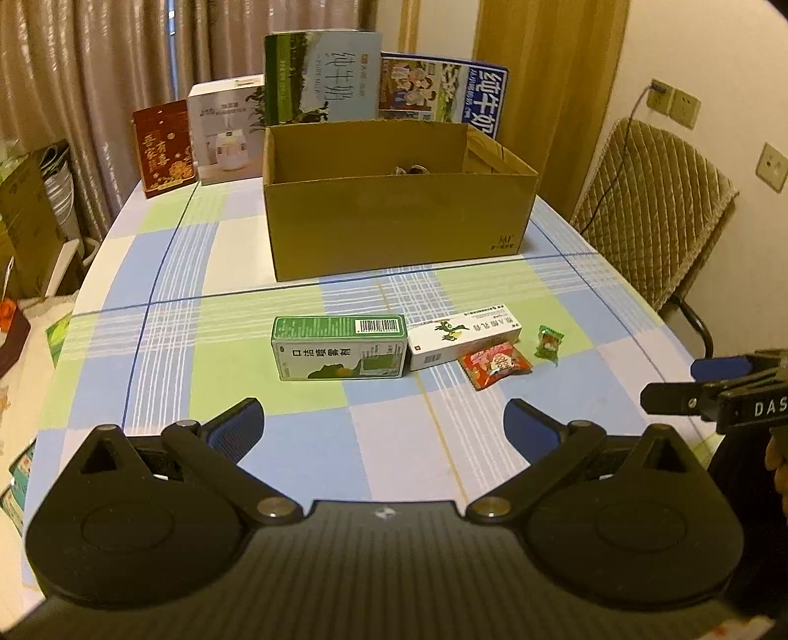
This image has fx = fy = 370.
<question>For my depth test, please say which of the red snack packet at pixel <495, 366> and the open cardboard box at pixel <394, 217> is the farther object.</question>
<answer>The open cardboard box, by depth.</answer>
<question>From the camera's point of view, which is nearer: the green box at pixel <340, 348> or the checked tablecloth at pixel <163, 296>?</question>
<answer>The green box, by the look of it.</answer>
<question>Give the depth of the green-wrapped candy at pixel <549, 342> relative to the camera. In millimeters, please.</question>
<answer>Roughly 376 millimeters.</answer>
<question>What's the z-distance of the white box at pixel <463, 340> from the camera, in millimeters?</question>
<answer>It's 354 millimeters away.</answer>
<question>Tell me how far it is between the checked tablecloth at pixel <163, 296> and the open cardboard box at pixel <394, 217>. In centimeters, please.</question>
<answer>The distance is about 30.2 centimeters.</answer>
